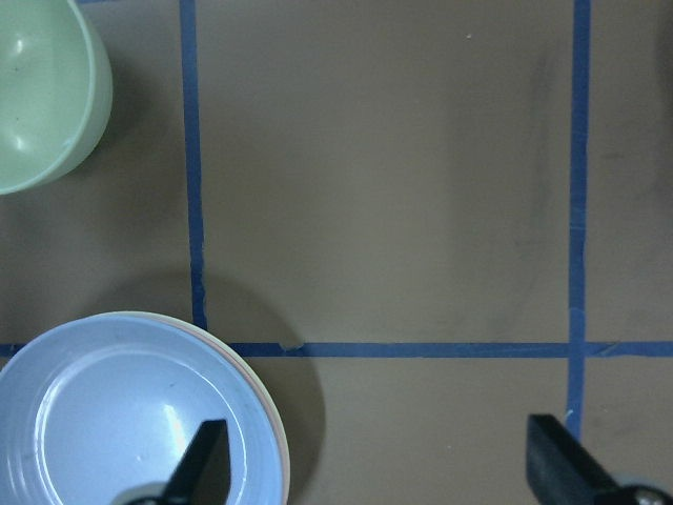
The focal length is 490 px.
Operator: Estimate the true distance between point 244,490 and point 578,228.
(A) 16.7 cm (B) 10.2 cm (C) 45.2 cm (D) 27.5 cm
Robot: D
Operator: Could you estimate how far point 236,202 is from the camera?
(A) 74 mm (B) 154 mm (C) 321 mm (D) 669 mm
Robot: C
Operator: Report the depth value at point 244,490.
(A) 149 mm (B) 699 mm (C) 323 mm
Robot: C
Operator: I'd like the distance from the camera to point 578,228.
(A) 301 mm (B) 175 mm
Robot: A
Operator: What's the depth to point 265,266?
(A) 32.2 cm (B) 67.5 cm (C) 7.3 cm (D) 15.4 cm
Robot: A
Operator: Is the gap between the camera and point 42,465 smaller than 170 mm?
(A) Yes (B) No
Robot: B
